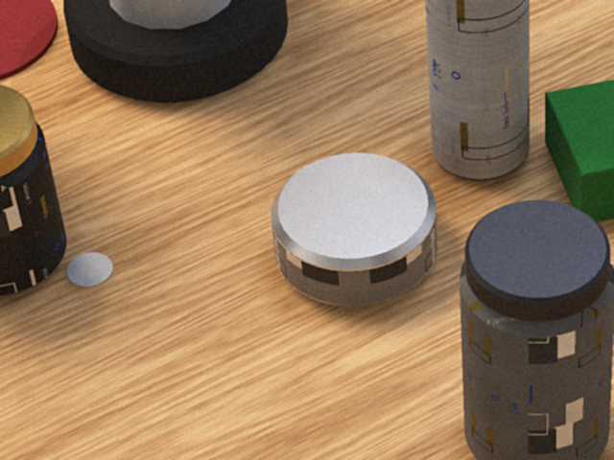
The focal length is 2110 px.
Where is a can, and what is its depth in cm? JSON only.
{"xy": [354, 229], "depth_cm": 106.6}
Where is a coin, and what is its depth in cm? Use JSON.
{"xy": [89, 270], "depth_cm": 110.6}
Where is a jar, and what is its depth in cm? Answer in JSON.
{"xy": [536, 333], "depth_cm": 90.8}
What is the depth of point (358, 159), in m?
1.102
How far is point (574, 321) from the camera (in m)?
0.909
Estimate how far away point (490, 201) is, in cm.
112.3
